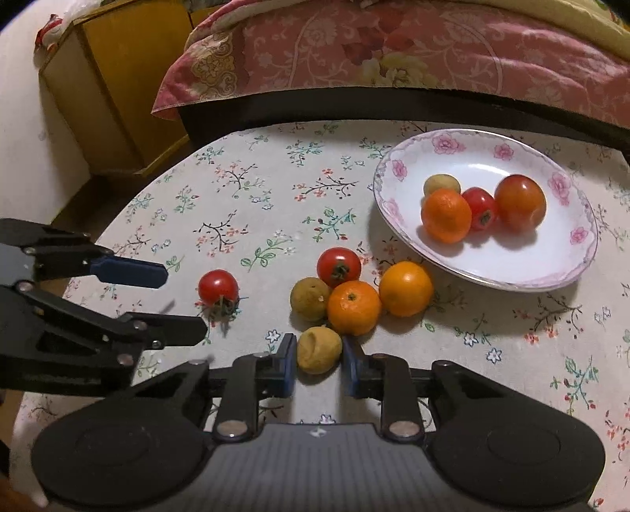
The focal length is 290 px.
<question>Measure how far the spot at column 568, row 250 and the spot at column 203, row 376 are from each other. I need it in centimeters.</question>
<answer>23 cm.</answer>
<question>Which has the larger depth value, the spot at column 193, row 226 or the spot at column 398, row 277?</question>
<answer>The spot at column 193, row 226.</answer>
<question>How far is the spot at column 510, row 307 from the spot at column 398, row 277 (centimeters)?</question>
<answer>8 cm.</answer>
<question>What's the distance from my viewpoint to the spot at column 76, row 363 (centimeters)?</question>
<answer>8 cm.</answer>
<question>From where this photo was taken, how far away is the spot at column 203, row 376 (centimeters)?</question>
<answer>8 cm.</answer>
<question>depth of the spot at column 568, row 250
I need it in centimeters.</question>
<answer>15 cm.</answer>
